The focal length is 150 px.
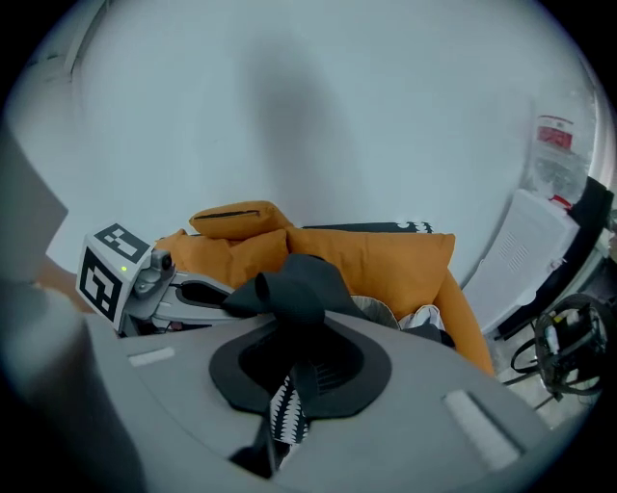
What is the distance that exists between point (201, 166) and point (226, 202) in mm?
180

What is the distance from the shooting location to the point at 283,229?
0.416 m

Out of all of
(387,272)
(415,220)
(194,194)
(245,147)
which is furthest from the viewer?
(194,194)

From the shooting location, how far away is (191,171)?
470 millimetres

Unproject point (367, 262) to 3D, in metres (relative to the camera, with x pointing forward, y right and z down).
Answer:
(0.381, 0.166, 0.053)

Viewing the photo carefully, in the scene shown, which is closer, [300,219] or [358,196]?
[358,196]

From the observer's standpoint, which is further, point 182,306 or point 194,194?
point 194,194

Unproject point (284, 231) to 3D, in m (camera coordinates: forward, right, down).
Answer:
(0.412, -0.064, -0.034)

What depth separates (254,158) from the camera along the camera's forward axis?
42.9 centimetres

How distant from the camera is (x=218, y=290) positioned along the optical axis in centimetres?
18.3

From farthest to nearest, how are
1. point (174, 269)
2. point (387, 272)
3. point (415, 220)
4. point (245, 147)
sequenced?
point (415, 220)
point (245, 147)
point (387, 272)
point (174, 269)

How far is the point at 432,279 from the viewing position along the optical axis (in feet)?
1.156

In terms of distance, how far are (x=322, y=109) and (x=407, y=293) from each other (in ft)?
1.892

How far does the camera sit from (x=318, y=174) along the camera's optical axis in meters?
0.442

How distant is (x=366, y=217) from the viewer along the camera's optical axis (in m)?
0.505

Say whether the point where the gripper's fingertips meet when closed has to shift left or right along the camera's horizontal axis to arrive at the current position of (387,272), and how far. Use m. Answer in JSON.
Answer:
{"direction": "right", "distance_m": 0.227}

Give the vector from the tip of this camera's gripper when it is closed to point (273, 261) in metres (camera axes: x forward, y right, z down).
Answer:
(0.299, -0.090, -0.001)

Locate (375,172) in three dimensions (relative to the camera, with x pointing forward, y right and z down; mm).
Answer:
(408, 214, -223)

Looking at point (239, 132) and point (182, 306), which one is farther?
point (239, 132)

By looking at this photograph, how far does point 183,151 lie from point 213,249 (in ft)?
1.398

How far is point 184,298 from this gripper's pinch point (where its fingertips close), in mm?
142

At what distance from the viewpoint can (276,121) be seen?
35.3cm

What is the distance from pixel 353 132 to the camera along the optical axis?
34.7 cm

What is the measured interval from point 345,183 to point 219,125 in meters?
0.472

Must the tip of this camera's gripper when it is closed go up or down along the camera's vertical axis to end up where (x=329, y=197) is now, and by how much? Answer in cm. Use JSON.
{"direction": "up", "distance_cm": 21.0}

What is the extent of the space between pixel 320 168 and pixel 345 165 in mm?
79

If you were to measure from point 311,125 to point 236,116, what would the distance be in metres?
0.244
